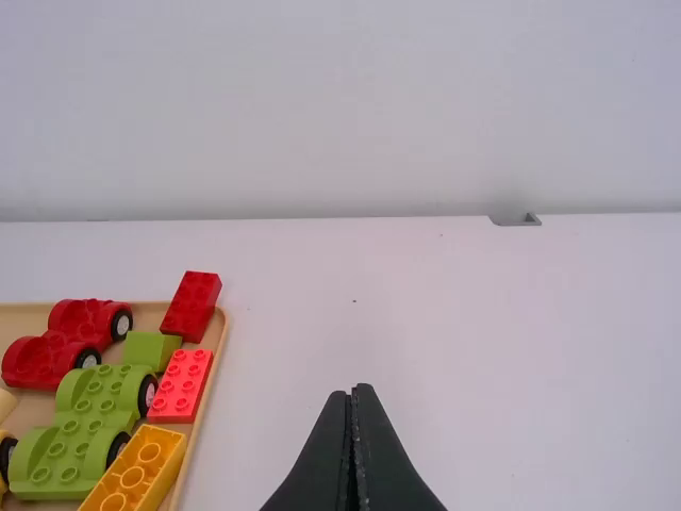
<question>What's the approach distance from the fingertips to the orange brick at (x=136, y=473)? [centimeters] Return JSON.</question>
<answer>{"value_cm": 9.2}</answer>
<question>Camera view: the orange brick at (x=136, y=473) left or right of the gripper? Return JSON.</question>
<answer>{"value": "left"}</answer>
